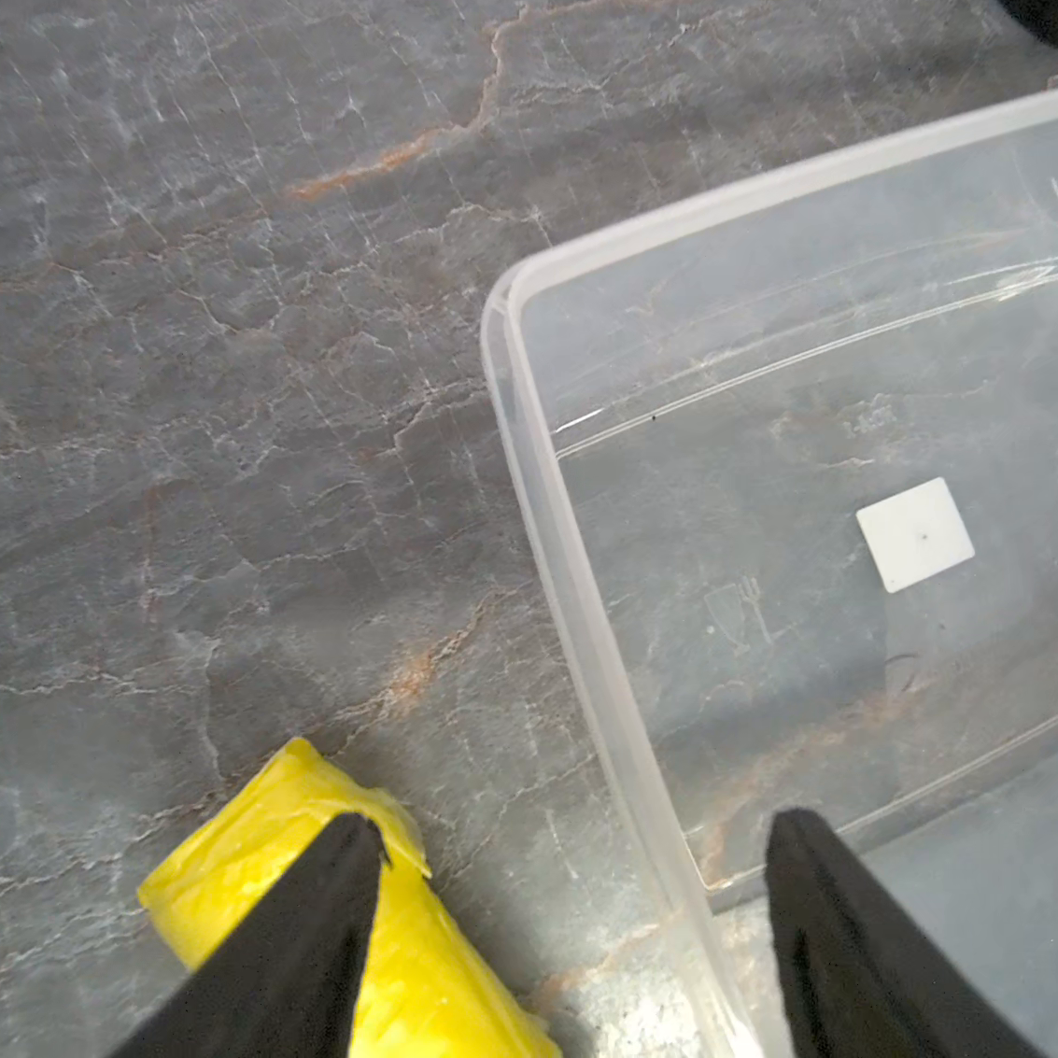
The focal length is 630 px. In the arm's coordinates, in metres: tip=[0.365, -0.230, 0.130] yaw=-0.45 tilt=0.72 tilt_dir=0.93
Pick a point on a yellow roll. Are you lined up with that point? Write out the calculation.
Yellow roll: pixel (241, 869)
Going straight down, the gripper lands at: (505, 741)
Offset right in the picture ≈ -0.066 m
Offset up in the picture ≈ -0.020 m
Picture right, in the arm's axes = (cos(yaw), sin(yaw)) = (cos(-0.45), sin(-0.45)) = (0.900, -0.435)
Picture up, in the arm's axes = (-sin(yaw), cos(yaw)) = (0.435, 0.900)
Move = offset right × picture right + offset up × picture up = -0.066 × (0.900, -0.435) + (-0.020) × (0.435, 0.900) = (-0.068, 0.011) m
Target = tip + move = (0.365, -0.230) + (-0.068, 0.011) = (0.297, -0.219) m
Length of the move = √((-0.068)² + 0.011²) = 0.069 m
Lined up (within 0.02 m)? 0.069 ≥ 0.02, so no
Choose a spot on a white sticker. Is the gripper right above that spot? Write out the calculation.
White sticker: pixel (916, 534)
Going straight down, the gripper lands at: (505, 741)
Offset right in the picture ≈ 0.154 m
Offset up in the picture ≈ 0.065 m
Picture right, in the arm's axes = (cos(yaw), sin(yaw)) = (cos(-0.45), sin(-0.45)) = (0.900, -0.435)
Picture up, in the arm's axes = (-sin(yaw), cos(yaw)) = (0.435, 0.900)
Move = offset right × picture right + offset up × picture up = 0.154 × (0.900, -0.435) + 0.065 × (0.435, 0.900) = (0.167, -0.008) m
Target = tip + move = (0.365, -0.230) + (0.167, -0.008) = (0.532, -0.238) m
Length of the move = √(0.167² + (-0.008)²) = 0.167 m
Lined up (within 0.02 m)? 0.167 ≥ 0.02, so no
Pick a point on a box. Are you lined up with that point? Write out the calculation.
Box: pixel (1018, 403)
Going straight down, the gripper lands at: (505, 741)
Offset right in the picture ≈ 0.206 m
Offset up in the picture ≈ 0.116 m
Picture right, in the arm's axes = (cos(yaw), sin(yaw)) = (cos(-0.45), sin(-0.45)) = (0.900, -0.435)
Picture up, in the arm's axes = (-sin(yaw), cos(yaw)) = (0.435, 0.900)
Move = offset right × picture right + offset up × picture up = 0.206 × (0.900, -0.435) + 0.116 × (0.435, 0.900) = (0.236, 0.015) m
Target = tip + move = (0.365, -0.230) + (0.236, 0.015) = (0.601, -0.215) m
Length of the move = √(0.236² + 0.015²) = 0.236 m
Lined up (within 0.02 m)? 0.236 ≥ 0.02, so no
